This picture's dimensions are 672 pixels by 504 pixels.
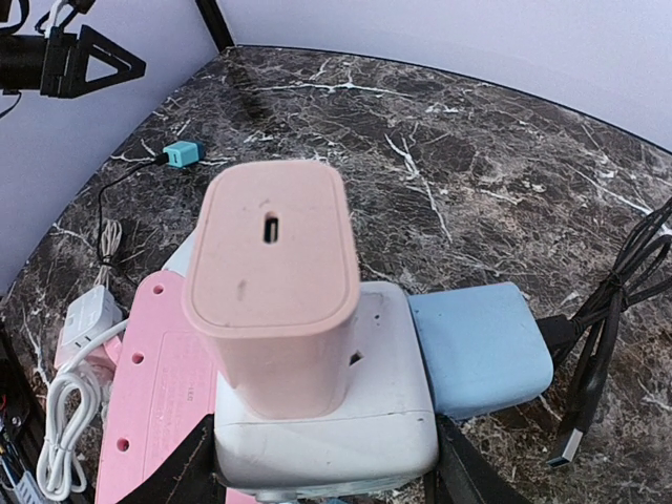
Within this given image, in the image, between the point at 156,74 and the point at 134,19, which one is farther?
the point at 156,74

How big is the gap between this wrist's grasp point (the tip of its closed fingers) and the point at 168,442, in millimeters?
75

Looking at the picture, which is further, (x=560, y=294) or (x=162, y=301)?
(x=560, y=294)

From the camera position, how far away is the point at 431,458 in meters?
0.07

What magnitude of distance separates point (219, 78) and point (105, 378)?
0.55 m

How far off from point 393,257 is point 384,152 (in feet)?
0.47

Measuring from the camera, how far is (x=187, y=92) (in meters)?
0.60

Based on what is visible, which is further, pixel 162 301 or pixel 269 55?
pixel 269 55

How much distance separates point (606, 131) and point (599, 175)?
3.72 inches

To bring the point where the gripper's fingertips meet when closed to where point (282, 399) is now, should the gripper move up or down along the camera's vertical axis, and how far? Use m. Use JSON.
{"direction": "up", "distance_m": 0.023}

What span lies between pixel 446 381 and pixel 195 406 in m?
0.10

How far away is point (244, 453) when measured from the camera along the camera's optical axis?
7.2 cm

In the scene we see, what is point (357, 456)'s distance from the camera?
0.240ft

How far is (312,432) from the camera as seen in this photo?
0.08 metres

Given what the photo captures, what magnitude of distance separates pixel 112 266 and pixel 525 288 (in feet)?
1.56

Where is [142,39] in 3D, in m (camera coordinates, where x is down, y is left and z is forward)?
(-0.416, 0.359, 0.554)

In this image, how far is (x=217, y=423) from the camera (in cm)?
7.8

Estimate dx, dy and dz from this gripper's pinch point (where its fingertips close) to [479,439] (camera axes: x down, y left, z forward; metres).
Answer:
(0.096, -0.121, 0.148)

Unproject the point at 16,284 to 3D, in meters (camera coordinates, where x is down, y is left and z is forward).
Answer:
(0.053, 0.534, 0.458)

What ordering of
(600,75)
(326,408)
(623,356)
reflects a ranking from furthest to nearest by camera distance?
1. (600,75)
2. (623,356)
3. (326,408)

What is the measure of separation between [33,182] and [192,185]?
342mm

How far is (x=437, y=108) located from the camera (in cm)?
43.4

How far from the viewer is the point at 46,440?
0.765 ft

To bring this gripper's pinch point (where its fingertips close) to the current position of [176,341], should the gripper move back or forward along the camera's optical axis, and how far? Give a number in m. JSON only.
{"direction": "forward", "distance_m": 0.058}

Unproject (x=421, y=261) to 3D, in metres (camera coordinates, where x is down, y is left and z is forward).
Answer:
(0.008, -0.090, 0.331)

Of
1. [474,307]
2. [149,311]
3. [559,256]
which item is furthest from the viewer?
[559,256]

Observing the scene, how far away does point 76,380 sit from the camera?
0.23 meters
